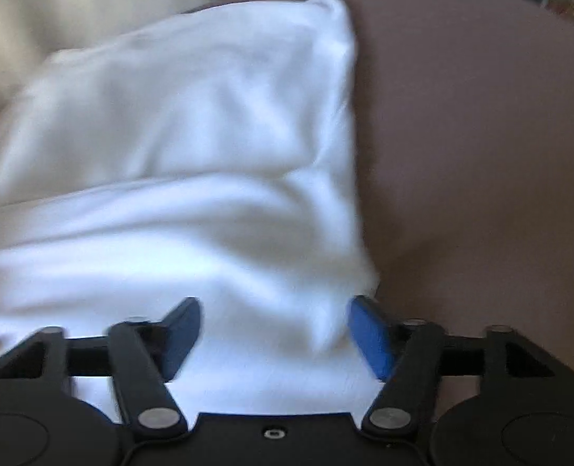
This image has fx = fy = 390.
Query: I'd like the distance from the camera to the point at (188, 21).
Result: 42 cm, roughly.
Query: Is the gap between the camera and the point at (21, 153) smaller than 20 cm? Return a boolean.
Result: false
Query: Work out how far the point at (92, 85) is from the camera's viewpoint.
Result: Approximately 39 cm.
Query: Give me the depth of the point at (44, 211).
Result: Somewhere near 28 cm.
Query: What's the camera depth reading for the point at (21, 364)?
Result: Roughly 7 cm from the viewpoint.
